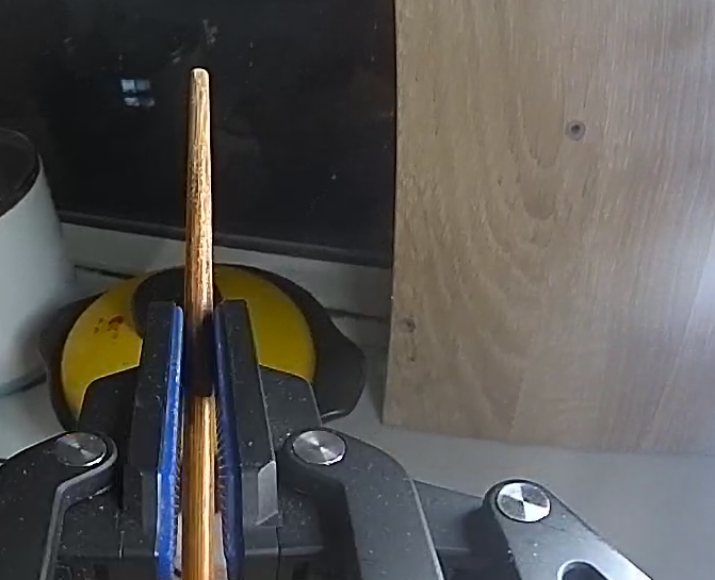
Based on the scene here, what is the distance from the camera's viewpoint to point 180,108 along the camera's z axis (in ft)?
1.524

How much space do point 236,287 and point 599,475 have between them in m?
0.258

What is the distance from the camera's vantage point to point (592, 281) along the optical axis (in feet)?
1.107

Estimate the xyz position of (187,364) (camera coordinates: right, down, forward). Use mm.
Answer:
(-30, 14, 115)

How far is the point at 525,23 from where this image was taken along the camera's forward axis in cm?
27.5

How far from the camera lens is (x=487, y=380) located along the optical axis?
38.8 cm

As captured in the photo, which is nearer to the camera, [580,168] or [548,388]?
[580,168]

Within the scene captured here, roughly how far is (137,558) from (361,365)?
0.962 feet

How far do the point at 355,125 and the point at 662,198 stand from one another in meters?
0.221

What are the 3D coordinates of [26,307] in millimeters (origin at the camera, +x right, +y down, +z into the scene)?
(-221, 18, 405)

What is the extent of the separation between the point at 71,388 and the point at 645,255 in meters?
0.316

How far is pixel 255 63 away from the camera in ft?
1.397

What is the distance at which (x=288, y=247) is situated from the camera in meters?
0.526

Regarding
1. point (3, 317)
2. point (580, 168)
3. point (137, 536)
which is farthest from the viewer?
point (3, 317)

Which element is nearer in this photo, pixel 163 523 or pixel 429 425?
pixel 163 523

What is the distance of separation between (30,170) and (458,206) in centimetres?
27.8

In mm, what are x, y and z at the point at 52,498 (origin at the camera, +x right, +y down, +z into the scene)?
(-35, 27, 71)

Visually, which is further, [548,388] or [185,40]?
[185,40]

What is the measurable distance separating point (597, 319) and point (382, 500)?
0.991 ft

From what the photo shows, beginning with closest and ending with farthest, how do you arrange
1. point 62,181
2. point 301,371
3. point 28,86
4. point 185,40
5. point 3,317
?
point 301,371 → point 3,317 → point 185,40 → point 28,86 → point 62,181

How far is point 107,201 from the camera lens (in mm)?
543

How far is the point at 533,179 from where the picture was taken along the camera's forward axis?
12.41 inches

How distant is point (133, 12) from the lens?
16.39 inches
